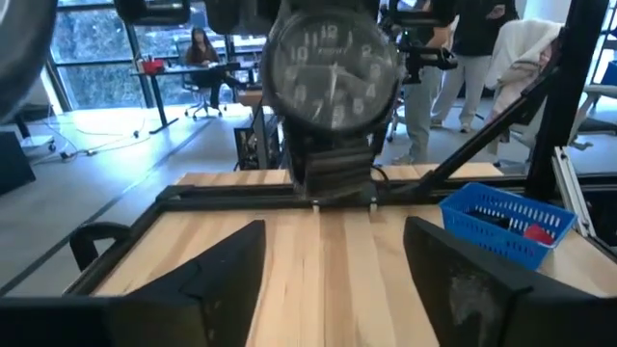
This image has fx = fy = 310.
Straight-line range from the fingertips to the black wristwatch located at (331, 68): 2.2 in.
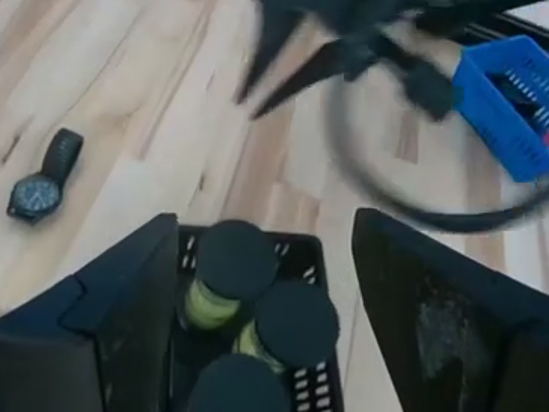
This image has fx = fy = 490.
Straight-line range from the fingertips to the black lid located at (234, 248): 6.7 in.
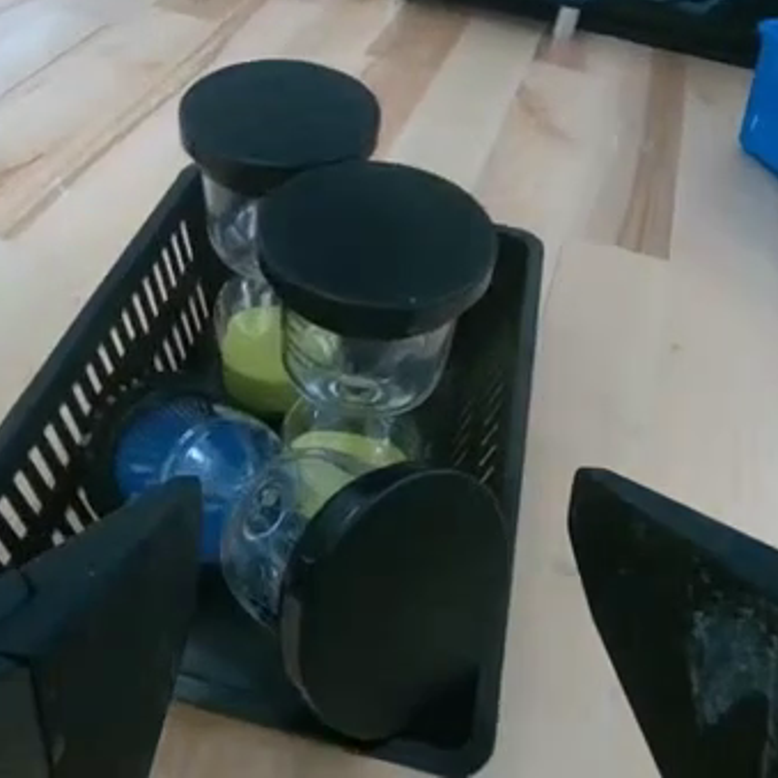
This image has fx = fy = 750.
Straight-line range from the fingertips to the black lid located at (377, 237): 2.1 in.
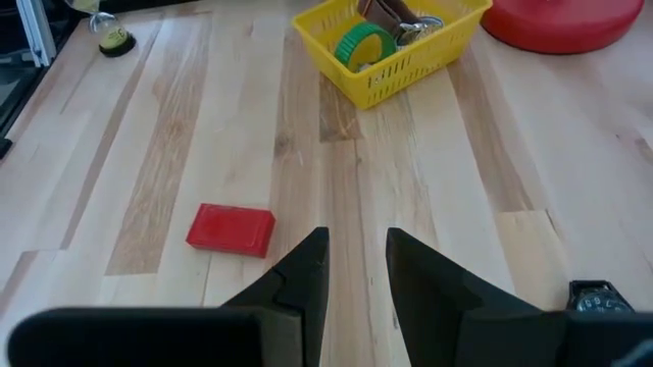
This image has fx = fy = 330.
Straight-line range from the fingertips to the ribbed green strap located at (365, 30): 9.1 in.
